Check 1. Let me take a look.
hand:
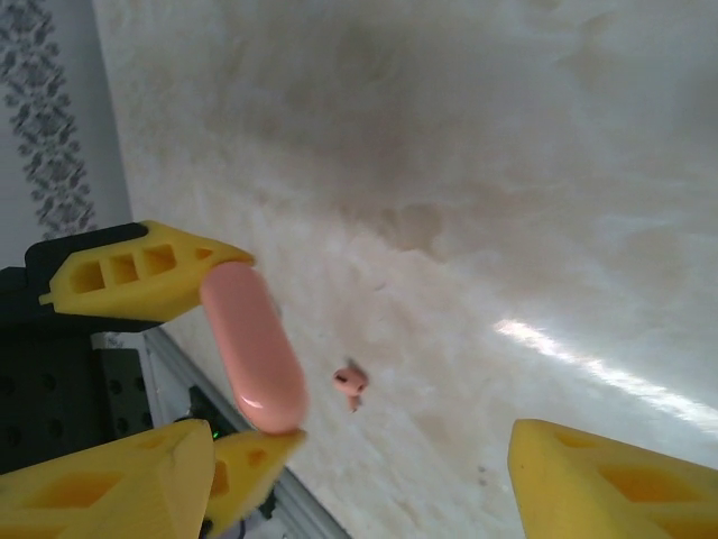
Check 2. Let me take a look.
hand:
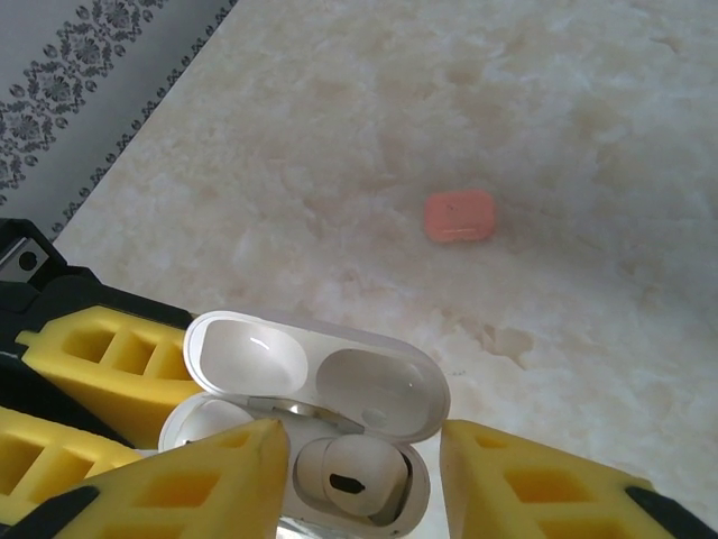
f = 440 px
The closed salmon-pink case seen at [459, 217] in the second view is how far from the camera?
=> 37.3 cm
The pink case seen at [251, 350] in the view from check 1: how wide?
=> 2.0 cm
